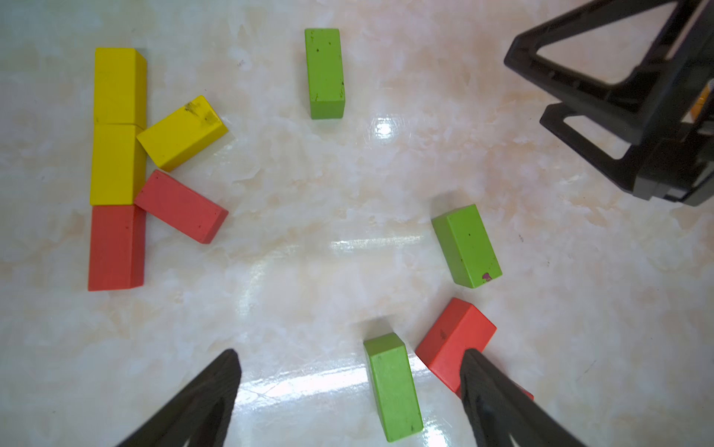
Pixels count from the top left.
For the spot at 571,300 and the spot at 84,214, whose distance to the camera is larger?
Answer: the spot at 571,300
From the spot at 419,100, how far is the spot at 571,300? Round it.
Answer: 0.24 metres
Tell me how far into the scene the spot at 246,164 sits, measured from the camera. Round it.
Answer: 0.22 metres
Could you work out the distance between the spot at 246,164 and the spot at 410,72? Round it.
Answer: 0.18 metres
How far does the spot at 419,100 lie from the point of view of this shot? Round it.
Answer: 0.24 metres
